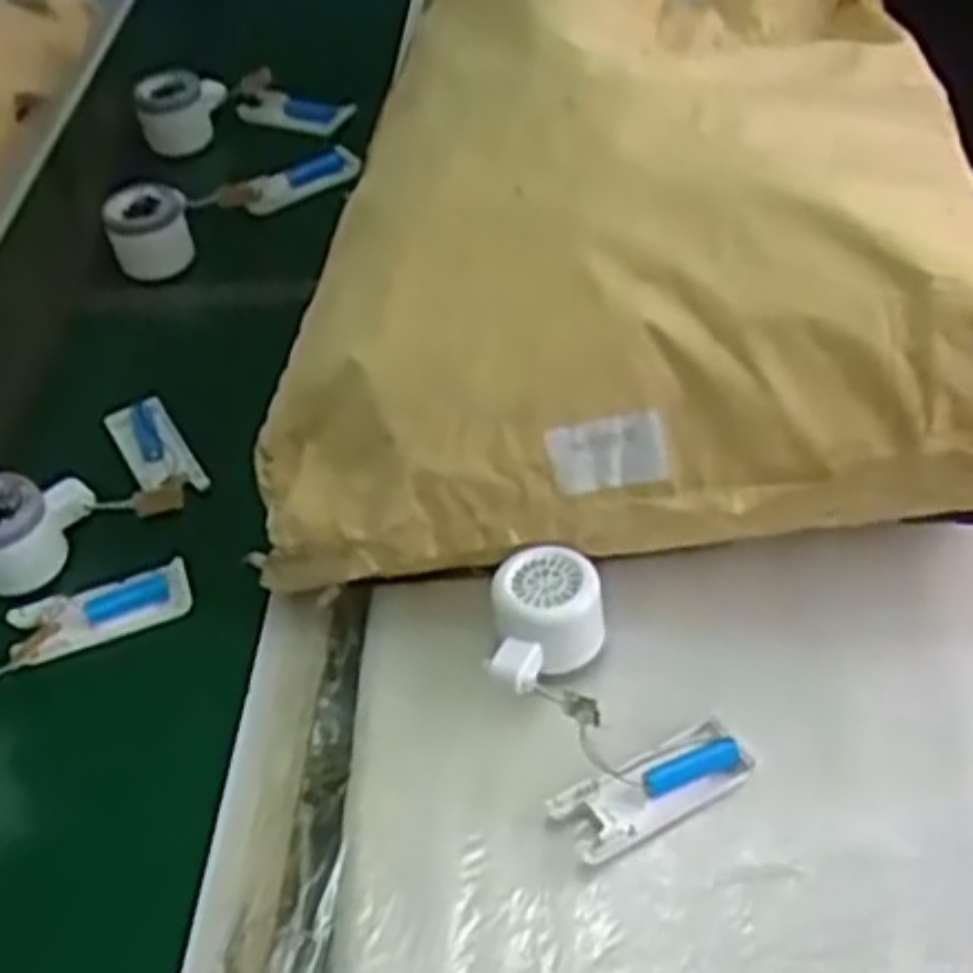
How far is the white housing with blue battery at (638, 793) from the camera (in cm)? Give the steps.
Edges: (580, 856), (754, 762)
Real size ≈ 9.7 cm
Apparent size = sqrt((754 - 580)^2 + (856 - 762)^2) = 198 px
Focal length ≈ 1230 px
Depth = focal length * real size / apparent size = 1230 * 9.7 / 198 = 60.3 cm
